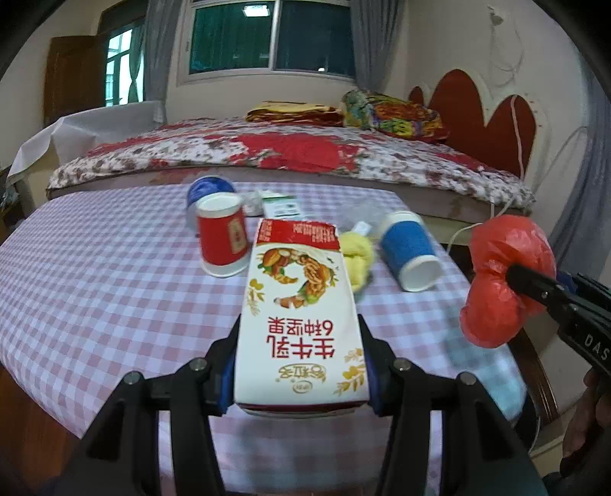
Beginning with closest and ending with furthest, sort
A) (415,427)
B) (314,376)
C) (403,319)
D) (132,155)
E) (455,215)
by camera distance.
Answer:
(415,427)
(314,376)
(403,319)
(132,155)
(455,215)

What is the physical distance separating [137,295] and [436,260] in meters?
0.341

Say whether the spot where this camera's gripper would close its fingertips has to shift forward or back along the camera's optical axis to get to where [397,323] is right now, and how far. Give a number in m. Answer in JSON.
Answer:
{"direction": "forward", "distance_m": 0.088}

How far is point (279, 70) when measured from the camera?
1566 mm

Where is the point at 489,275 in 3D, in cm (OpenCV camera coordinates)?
(14.2, 1.1, 13.1)

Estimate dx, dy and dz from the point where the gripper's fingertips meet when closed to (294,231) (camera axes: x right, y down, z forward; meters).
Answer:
(-0.002, -0.052, 0.007)

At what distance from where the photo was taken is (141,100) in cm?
141.5

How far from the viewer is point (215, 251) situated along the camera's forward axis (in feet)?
0.815

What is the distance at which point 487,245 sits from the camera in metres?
0.131

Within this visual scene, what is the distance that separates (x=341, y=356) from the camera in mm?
85

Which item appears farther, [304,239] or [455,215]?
[455,215]

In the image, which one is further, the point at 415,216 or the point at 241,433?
the point at 415,216

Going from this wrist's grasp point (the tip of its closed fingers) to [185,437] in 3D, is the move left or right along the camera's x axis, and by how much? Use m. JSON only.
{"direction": "left", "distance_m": 0.030}

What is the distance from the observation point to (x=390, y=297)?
0.248m

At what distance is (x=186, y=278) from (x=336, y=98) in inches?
83.30

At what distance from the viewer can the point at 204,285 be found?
24.9cm

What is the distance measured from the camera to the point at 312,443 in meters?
0.127

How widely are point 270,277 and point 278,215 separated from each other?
21.0cm

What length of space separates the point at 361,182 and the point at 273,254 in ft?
1.620

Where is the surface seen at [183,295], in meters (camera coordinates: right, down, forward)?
(-0.128, 0.039, 0.234)

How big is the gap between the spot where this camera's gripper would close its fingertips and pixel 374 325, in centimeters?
11.8

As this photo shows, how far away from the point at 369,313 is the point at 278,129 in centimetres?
78.9

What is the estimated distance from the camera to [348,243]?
239 mm

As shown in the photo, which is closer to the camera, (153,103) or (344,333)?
(344,333)

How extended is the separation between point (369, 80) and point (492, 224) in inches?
83.41

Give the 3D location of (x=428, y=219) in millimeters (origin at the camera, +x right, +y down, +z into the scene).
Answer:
(400, -126, 636)

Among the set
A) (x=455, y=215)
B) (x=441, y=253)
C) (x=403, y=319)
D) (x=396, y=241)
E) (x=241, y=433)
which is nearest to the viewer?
(x=241, y=433)
